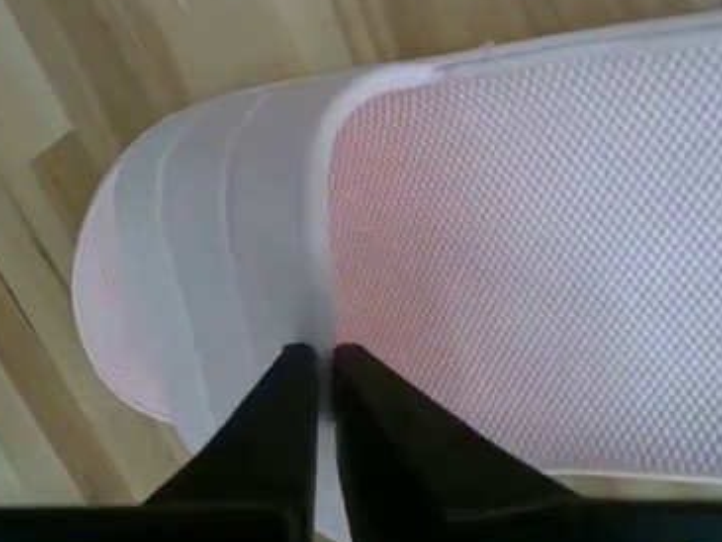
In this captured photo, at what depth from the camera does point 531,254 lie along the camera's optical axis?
0.476ft

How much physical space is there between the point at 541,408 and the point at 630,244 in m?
0.044

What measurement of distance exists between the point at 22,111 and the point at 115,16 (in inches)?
2.46

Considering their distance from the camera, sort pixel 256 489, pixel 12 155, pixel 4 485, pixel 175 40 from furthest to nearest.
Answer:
pixel 4 485
pixel 12 155
pixel 175 40
pixel 256 489

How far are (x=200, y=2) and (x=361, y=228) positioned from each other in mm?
78

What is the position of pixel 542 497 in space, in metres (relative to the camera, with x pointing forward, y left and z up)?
(0.063, -0.017, -0.021)

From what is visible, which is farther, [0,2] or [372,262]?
[0,2]

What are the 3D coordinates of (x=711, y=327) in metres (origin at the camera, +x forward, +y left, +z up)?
(0.138, -0.068, -0.011)

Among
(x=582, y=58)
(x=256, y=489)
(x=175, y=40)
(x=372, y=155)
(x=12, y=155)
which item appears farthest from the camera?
(x=12, y=155)

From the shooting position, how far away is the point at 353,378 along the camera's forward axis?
3.63 inches

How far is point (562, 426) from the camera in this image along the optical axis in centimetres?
15.7

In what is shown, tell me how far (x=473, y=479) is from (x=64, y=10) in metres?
0.194

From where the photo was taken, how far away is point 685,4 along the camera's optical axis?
131 mm

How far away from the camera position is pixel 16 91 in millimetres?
215

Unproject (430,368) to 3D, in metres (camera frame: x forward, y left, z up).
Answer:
(0.164, -0.016, -0.024)

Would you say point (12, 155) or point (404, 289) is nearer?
point (404, 289)

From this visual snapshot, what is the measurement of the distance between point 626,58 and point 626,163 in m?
0.020

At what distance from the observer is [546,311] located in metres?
0.148

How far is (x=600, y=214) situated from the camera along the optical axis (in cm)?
13.7

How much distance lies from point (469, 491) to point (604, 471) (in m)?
0.108

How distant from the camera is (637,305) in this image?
0.464ft

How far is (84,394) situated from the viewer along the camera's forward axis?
0.278 metres

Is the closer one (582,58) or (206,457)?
(206,457)
